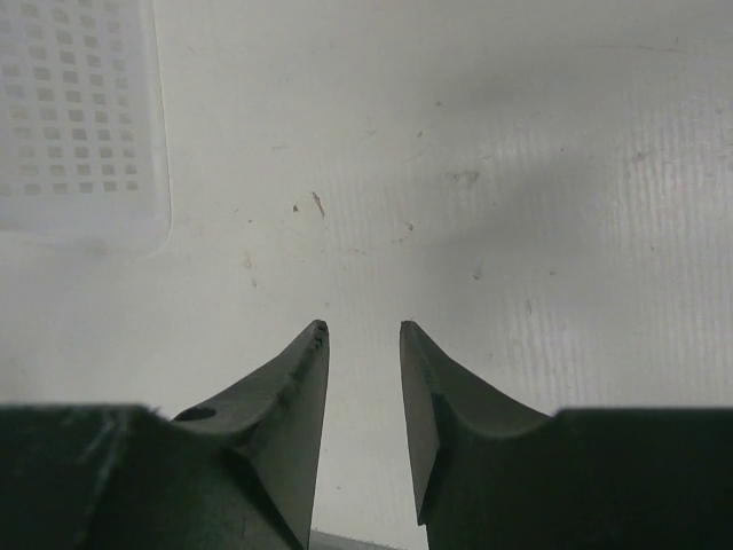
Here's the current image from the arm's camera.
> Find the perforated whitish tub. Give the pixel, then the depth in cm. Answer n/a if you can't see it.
(80, 115), 32.0 centimeters
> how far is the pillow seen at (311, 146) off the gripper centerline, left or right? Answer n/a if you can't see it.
n/a
